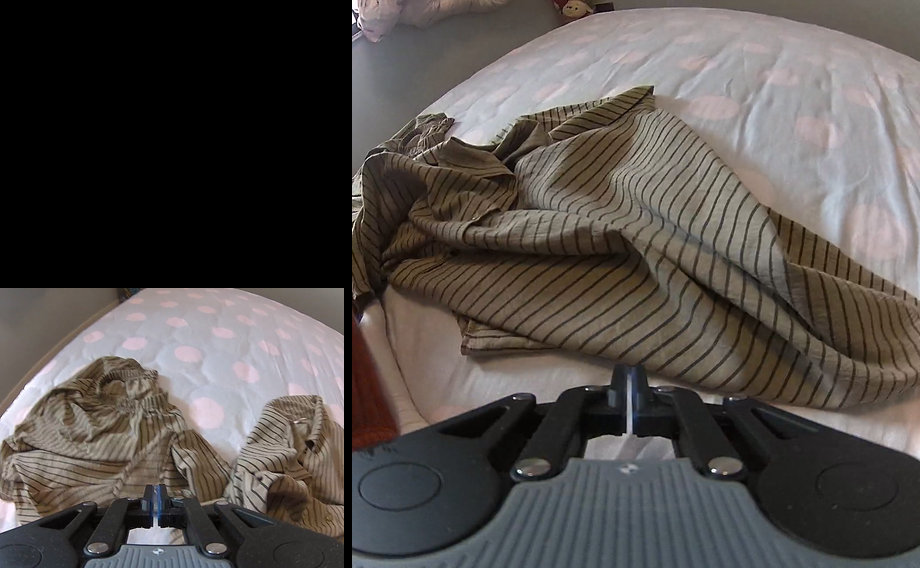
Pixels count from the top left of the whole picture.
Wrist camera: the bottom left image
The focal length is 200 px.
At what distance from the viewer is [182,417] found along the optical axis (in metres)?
0.344

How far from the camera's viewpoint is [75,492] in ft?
0.812

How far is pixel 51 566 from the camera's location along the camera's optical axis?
0.041 meters

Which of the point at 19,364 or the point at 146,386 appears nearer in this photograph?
the point at 146,386

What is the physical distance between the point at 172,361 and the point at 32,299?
4.073ft

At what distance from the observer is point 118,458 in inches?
11.09

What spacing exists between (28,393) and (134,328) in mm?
346

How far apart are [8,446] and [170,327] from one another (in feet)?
1.679

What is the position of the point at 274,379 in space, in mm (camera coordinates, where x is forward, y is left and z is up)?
(431, -249, 117)

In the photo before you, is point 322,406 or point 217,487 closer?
point 217,487

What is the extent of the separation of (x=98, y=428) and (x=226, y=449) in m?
0.213

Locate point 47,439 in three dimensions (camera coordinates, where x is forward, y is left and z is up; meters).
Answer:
(0.292, 0.211, -0.017)

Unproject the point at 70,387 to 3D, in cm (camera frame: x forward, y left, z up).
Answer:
(33.8, 18.9, 7.9)

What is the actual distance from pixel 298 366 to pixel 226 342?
0.223 m

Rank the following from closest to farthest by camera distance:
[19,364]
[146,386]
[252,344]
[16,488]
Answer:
[16,488] → [146,386] → [252,344] → [19,364]

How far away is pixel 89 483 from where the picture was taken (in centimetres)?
26.0

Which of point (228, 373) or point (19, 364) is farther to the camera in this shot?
point (19, 364)

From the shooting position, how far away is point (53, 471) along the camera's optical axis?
10.00 inches

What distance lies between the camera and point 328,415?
36.8 cm

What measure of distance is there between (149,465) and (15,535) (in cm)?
23.6

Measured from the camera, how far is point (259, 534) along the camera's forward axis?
2.44 inches

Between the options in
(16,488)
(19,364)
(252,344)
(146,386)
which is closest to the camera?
(16,488)

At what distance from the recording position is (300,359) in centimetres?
50.0
